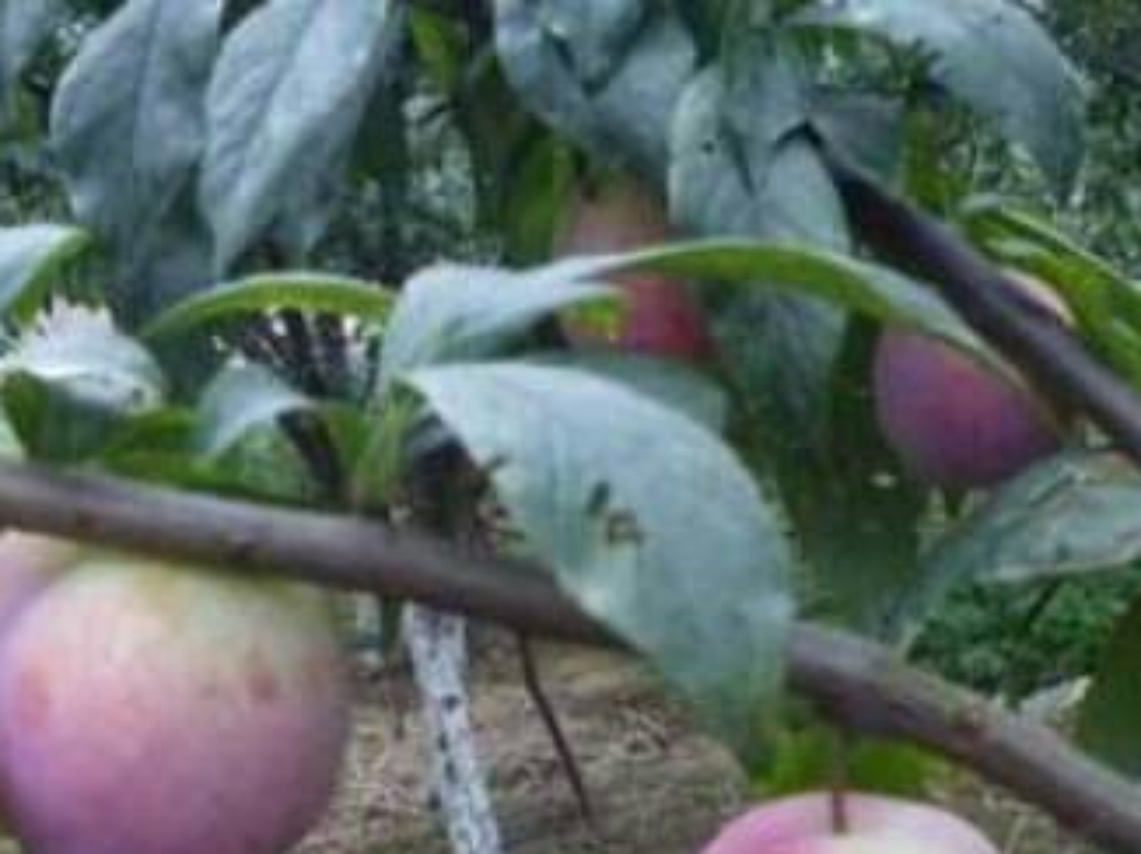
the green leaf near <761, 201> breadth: 29 millimetres
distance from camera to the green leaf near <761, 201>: 649 millimetres
